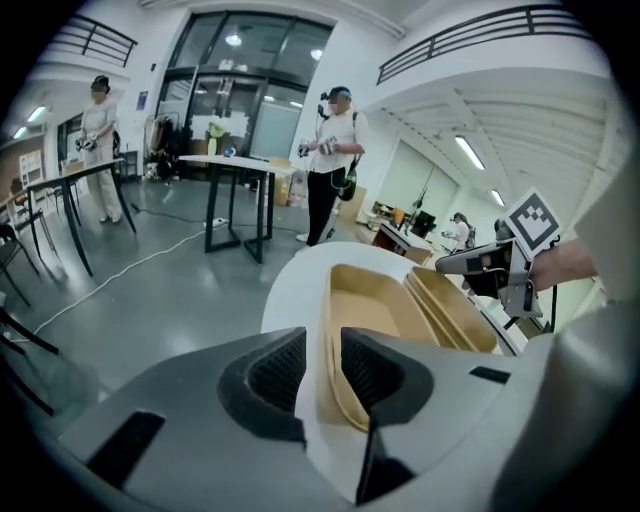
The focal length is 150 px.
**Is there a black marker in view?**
No.

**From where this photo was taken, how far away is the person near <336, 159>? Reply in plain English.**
Around 3.5 ft.

